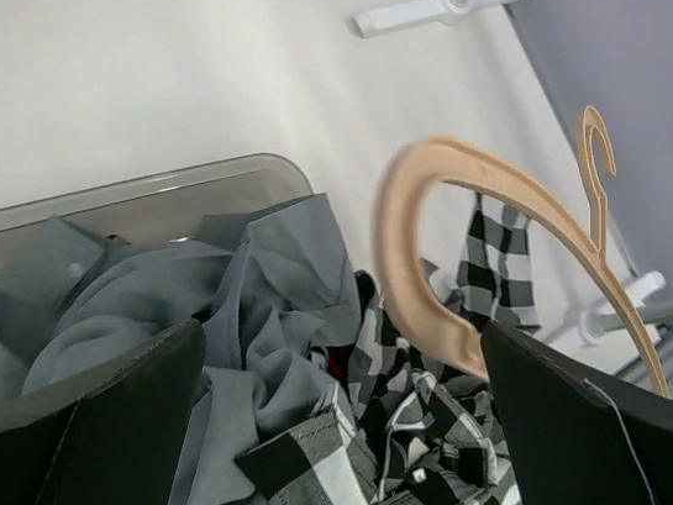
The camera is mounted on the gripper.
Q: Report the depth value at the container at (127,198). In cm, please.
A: 43.6
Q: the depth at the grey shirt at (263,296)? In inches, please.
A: 15.2
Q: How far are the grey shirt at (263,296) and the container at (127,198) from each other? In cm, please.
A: 16.1
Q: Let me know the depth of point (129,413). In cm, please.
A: 9.8
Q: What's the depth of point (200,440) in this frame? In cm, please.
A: 26.8
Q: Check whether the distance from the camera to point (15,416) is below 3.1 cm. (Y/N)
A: N
